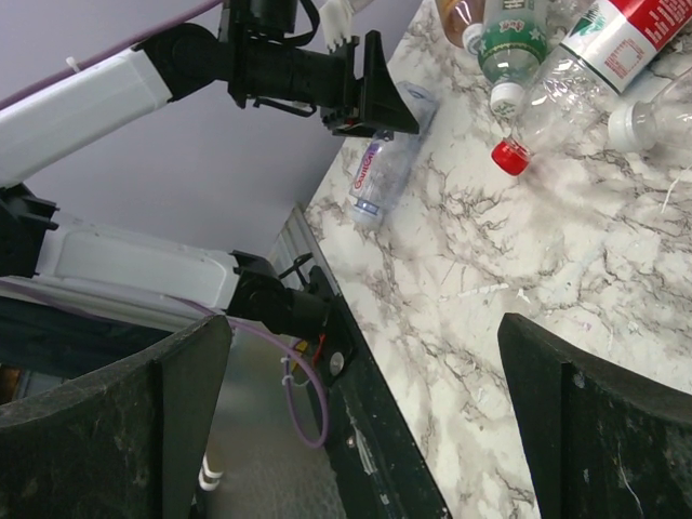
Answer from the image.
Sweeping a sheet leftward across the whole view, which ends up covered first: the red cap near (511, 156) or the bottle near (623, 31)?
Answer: the bottle
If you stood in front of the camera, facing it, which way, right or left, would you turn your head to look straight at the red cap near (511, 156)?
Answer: left
